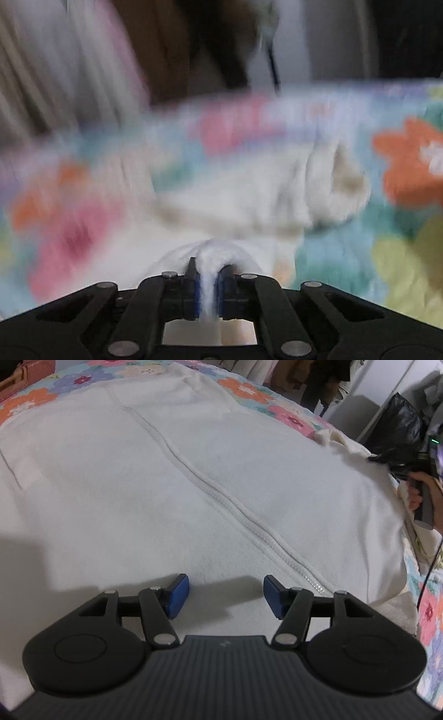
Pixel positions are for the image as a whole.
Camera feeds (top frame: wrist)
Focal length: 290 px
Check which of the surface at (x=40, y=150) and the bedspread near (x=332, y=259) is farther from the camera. The surface at (x=40, y=150) sits farther back.
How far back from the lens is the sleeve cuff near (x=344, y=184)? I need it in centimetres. Somewhere near 24 cm.
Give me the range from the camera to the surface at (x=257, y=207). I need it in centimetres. 25 cm or so.
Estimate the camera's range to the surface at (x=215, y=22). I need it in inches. About 25 in.
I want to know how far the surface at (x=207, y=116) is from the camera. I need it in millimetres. Estimated at 464 mm.
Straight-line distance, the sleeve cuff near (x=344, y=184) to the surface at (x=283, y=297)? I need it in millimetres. Close to 183 mm.
